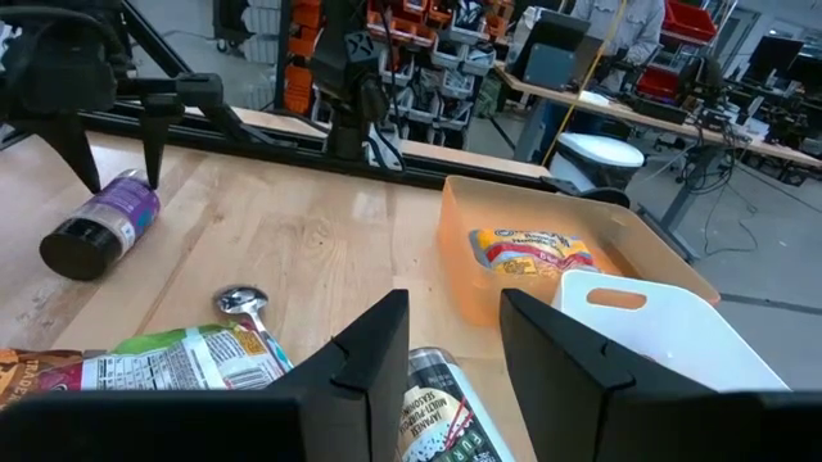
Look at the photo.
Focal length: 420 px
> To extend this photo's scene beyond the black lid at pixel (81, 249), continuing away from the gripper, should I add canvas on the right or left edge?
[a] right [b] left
[b] left
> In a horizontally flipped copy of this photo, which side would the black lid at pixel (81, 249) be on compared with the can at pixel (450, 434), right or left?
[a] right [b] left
[a] right
